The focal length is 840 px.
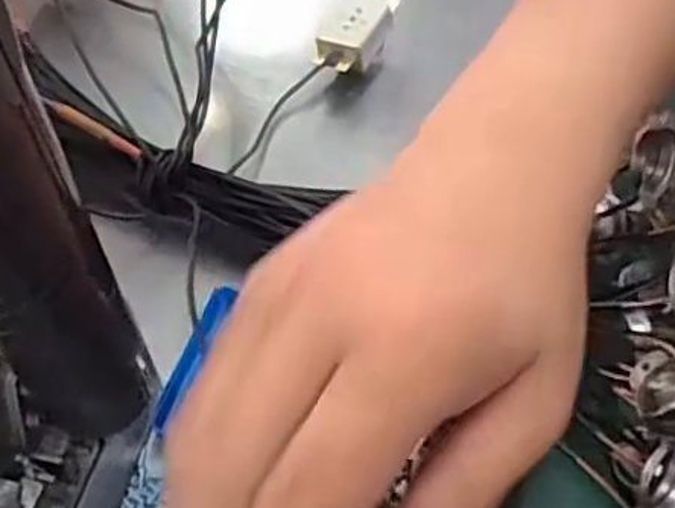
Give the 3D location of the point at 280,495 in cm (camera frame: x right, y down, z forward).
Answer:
(-1.1, 4.8, 16.9)

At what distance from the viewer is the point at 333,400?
174 mm

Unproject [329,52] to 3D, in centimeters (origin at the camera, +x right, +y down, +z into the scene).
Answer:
(-0.5, -10.4, 43.4)

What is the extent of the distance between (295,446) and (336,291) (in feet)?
0.119

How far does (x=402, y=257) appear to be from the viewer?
0.631 feet

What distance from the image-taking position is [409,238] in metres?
0.198

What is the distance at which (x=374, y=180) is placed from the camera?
63.2 cm

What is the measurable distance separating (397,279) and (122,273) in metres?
0.270

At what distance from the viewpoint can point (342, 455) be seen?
17.1cm

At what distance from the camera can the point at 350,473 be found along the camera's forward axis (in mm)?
170

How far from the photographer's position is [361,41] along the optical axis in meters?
0.432

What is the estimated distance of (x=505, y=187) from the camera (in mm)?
226

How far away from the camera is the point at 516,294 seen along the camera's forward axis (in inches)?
7.58

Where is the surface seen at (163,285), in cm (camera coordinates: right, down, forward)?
(-8.9, 1.6, 42.9)
